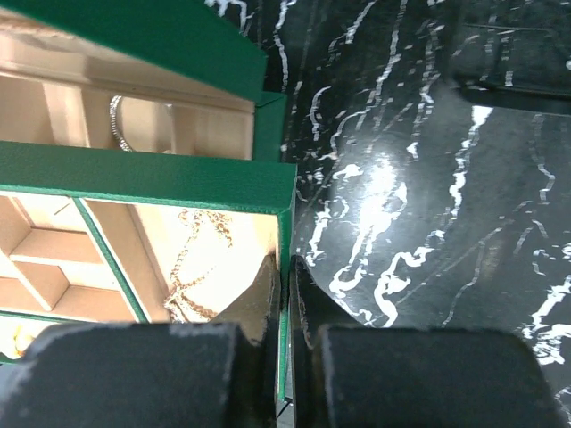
depth of the point at column 227, row 259:
0.150 m.
estimated depth of the point at column 27, row 283:
0.160 m.
closer: the point at column 153, row 305 or the point at column 149, row 182:
The point at column 149, row 182.
depth of the point at column 81, row 190:
0.107 m.
